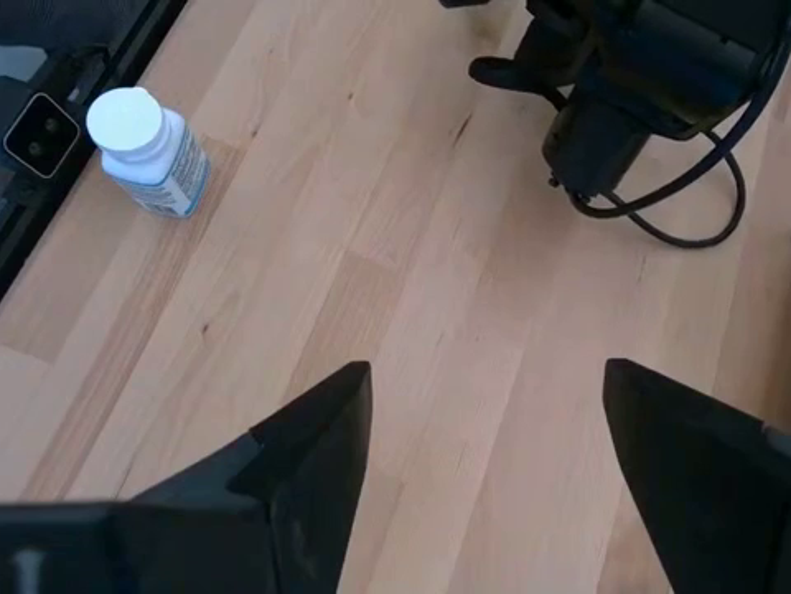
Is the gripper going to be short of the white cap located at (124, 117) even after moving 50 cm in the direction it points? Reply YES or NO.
NO.
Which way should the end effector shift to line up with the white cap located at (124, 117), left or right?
I'm going with left.
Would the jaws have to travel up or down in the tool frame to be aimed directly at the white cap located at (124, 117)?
Go up.
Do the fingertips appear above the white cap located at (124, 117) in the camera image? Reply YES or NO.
NO.
